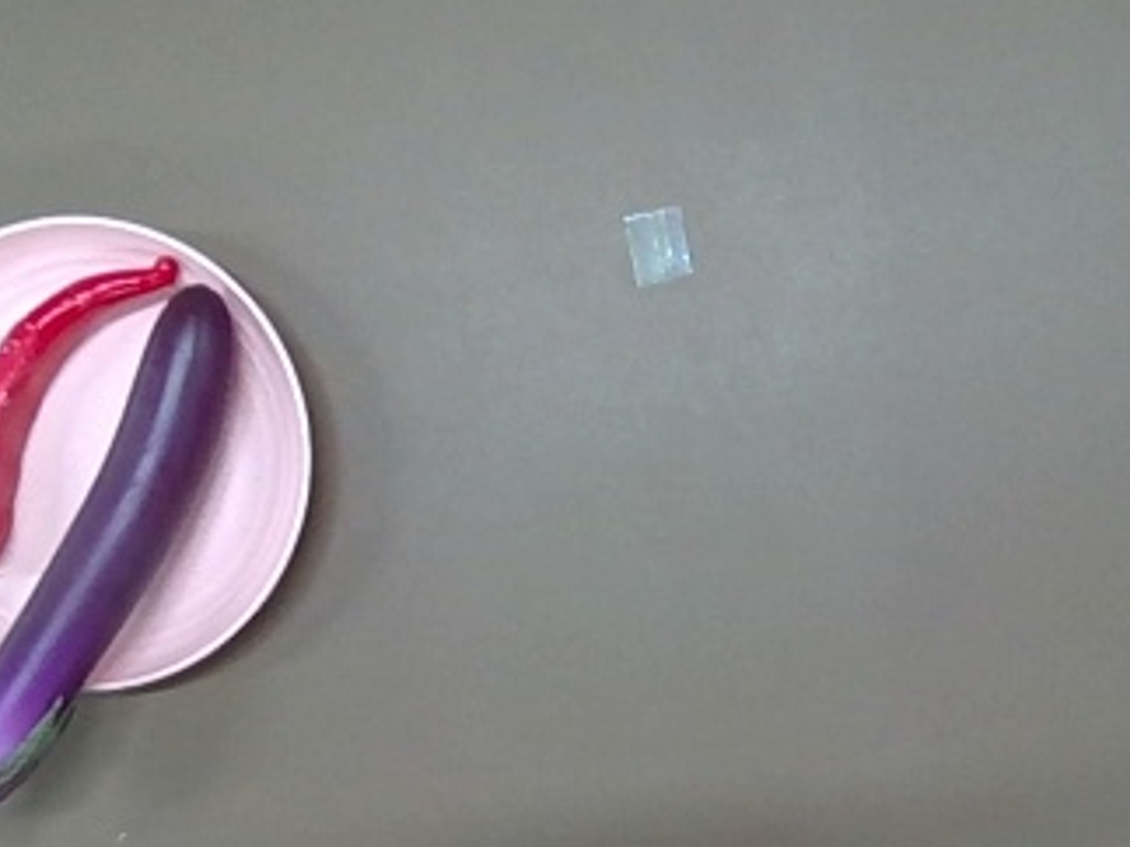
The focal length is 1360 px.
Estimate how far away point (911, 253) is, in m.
0.564
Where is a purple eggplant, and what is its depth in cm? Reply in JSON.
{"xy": [145, 491], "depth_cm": 54.6}
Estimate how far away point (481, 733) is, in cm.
58.8
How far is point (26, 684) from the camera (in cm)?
53.9
